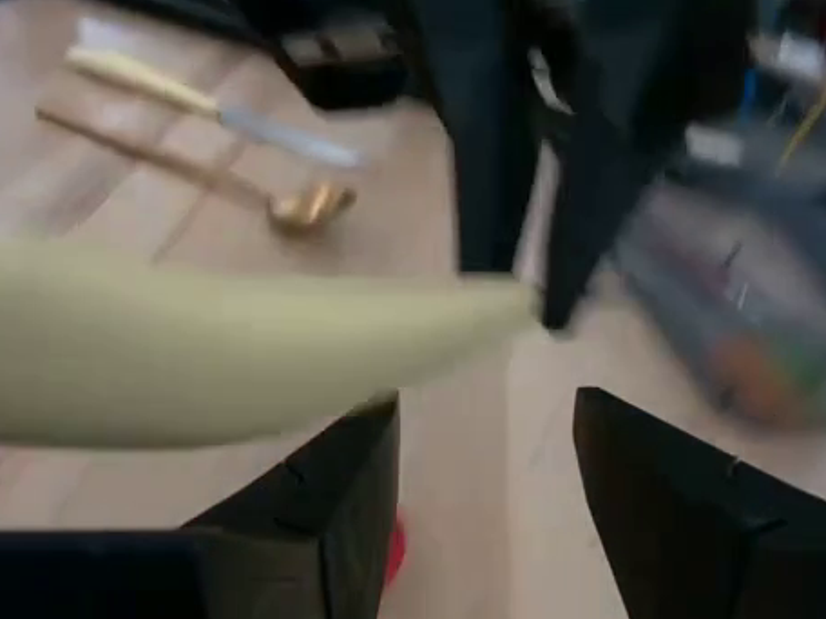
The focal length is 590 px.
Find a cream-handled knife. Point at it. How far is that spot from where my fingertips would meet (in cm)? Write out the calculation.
Where the fingertips would meet: pixel (489, 411), depth ≈ 10.9 cm
Cream-handled knife: pixel (105, 64), depth ≈ 42.1 cm
Forward = object depth - fingertip depth = 42.1 - 10.9 = 31.2 cm
Right of the fingertips ≈ -24.7 cm
Down from the fingertips ≈ -19.7 cm
Straight-line distance = sqrt(forward^2 + right^2 + down^2) = sqrt(31.2^2 + (-24.7)^2 + (-19.7)^2) = 44.4 cm
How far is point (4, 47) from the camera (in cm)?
40.9
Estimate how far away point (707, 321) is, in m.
0.35
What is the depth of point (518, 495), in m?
0.26
